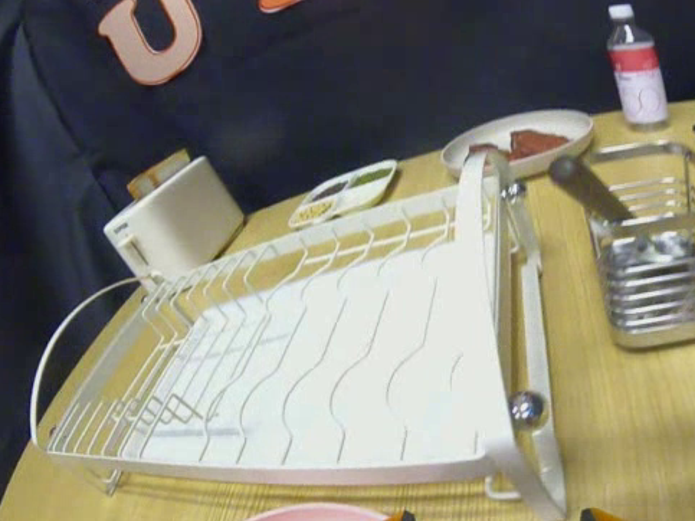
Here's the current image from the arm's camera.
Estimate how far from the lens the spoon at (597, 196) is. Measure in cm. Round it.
21 cm

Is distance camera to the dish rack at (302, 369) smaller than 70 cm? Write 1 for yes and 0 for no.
1

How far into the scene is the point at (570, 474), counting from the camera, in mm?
183 mm

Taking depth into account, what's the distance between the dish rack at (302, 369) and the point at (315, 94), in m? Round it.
0.62 m

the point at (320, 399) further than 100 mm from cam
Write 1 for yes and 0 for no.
1

